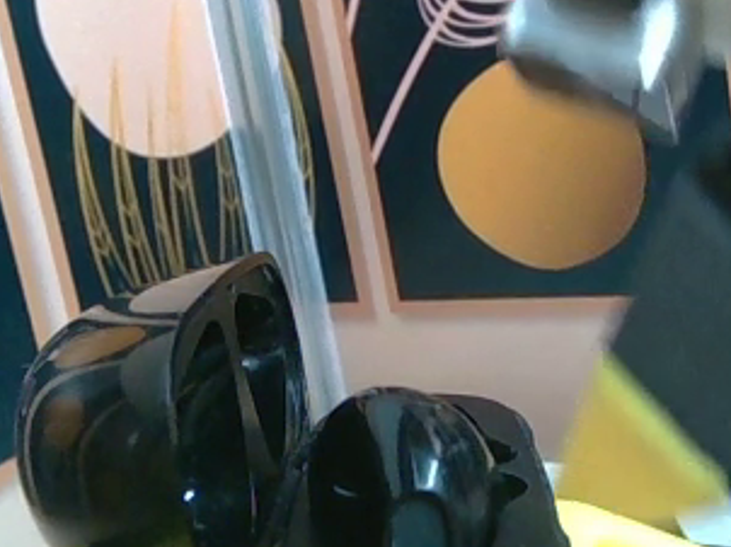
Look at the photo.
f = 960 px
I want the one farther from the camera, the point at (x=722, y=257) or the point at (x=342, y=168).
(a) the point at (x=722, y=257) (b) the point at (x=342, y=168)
b
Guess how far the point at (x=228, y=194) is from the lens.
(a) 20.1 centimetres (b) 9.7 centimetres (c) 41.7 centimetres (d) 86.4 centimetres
d
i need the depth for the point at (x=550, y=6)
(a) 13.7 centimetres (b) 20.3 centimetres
b
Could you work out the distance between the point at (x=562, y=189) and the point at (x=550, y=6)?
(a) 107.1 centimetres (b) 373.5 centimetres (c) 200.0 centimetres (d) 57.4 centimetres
d
